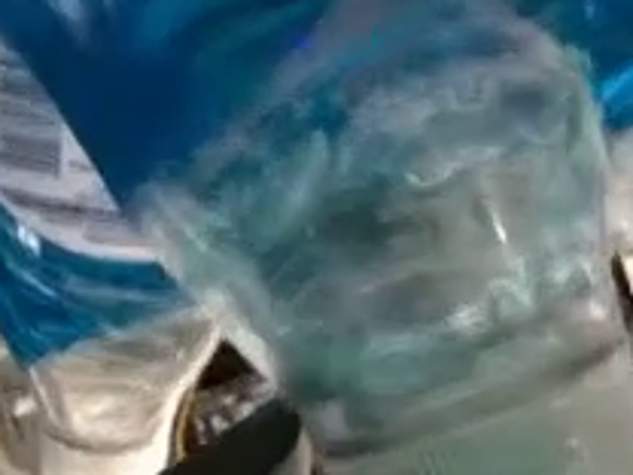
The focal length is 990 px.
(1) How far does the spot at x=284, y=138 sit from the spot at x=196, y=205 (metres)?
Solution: about 0.012 metres
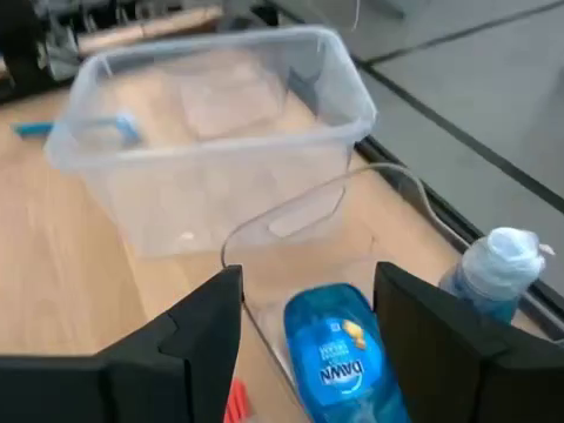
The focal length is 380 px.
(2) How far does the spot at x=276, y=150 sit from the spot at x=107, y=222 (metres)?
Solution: about 0.252 metres
